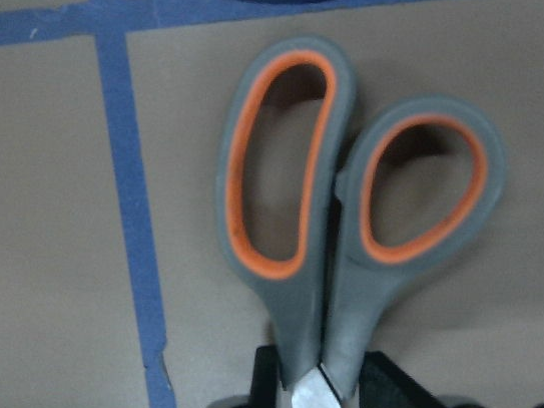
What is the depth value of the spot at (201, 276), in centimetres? 15.5
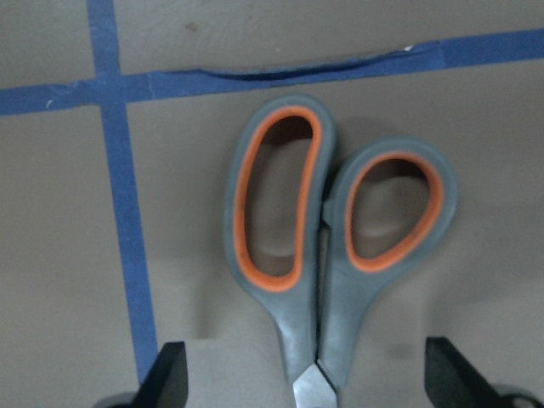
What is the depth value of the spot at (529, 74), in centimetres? 13.5
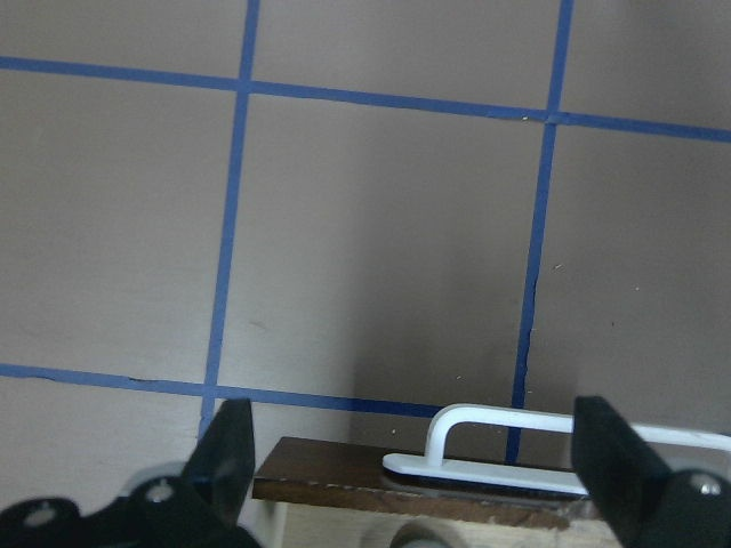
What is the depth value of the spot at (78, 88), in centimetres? 41.7
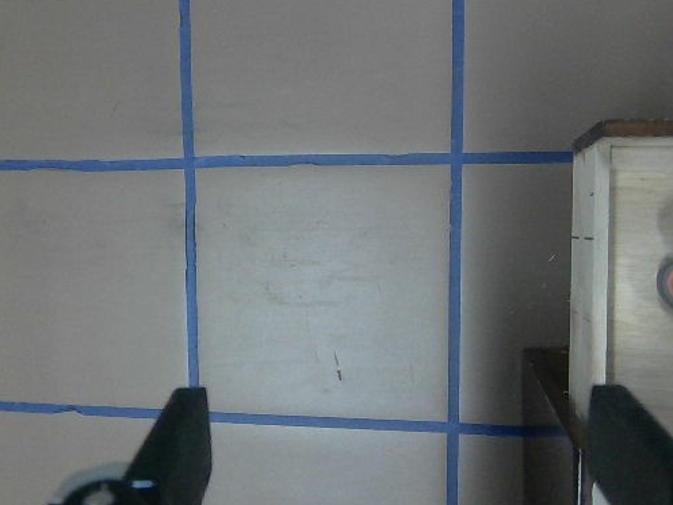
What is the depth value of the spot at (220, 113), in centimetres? 56.6
